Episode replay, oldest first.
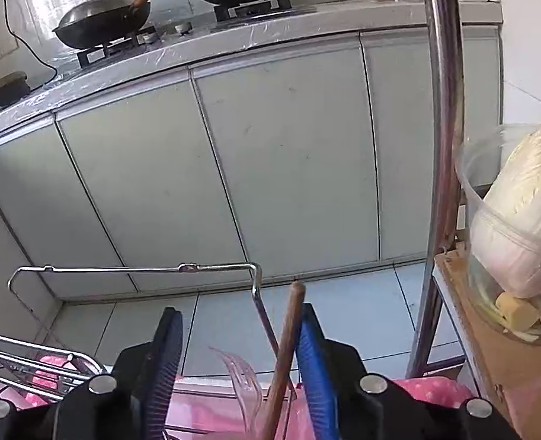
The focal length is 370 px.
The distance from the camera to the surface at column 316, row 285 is 116.0 centimeters.
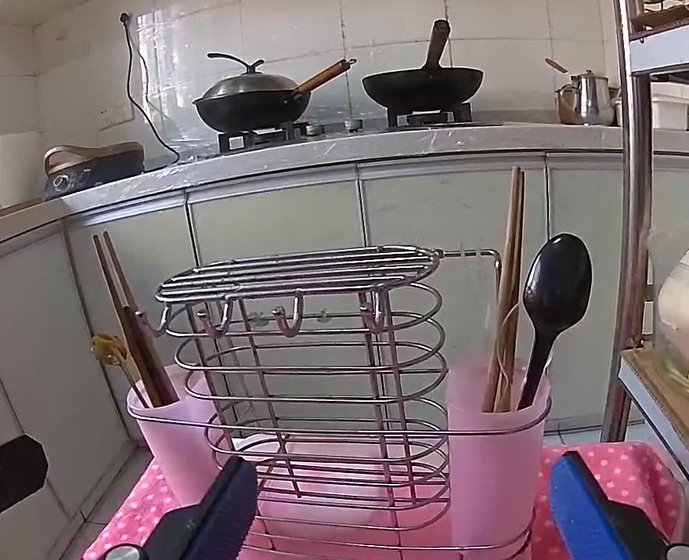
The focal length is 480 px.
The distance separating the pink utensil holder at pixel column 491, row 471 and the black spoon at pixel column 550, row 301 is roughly 9.8 centimeters.
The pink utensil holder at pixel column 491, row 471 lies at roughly 23.9 centimeters from the camera.
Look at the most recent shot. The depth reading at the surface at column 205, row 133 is 157.7 centimeters.
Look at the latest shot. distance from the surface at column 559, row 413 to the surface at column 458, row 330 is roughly 36.5 centimeters
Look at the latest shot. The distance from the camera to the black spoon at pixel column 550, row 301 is 23.9 centimeters.
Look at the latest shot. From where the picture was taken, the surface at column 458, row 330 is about 107.9 centimeters away.
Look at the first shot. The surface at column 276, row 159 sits 91.0 centimeters from the camera.
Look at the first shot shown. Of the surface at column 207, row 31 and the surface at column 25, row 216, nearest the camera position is the surface at column 207, row 31.
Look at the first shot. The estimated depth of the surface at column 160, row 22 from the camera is 119.1 centimeters.
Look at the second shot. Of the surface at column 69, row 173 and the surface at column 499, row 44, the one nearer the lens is the surface at column 69, row 173.
